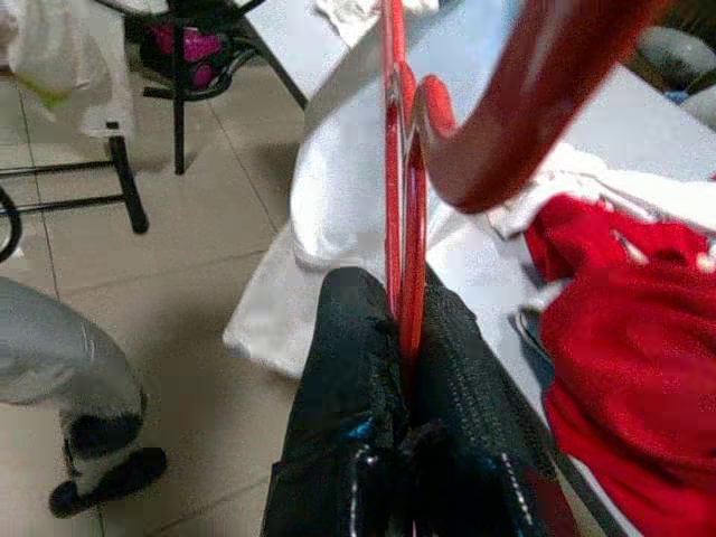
which one closer to camera, the surface at (539,333) or the surface at (339,327)?
A) the surface at (339,327) B) the surface at (539,333)
Answer: A) the surface at (339,327)
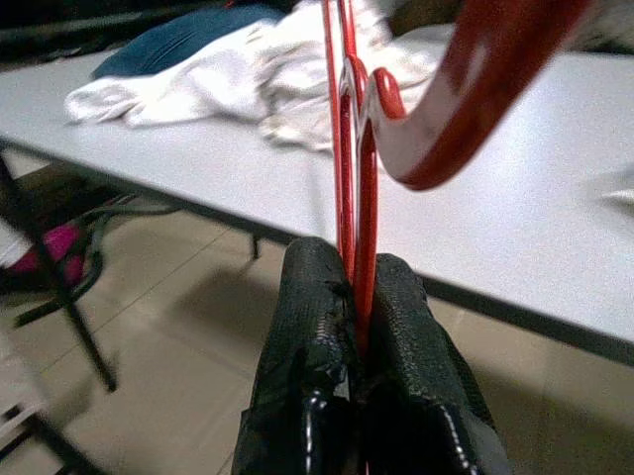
which one closer to camera, the surface at (125,103) or the surface at (563,214)?
A) the surface at (125,103) B) the surface at (563,214)
Answer: B) the surface at (563,214)
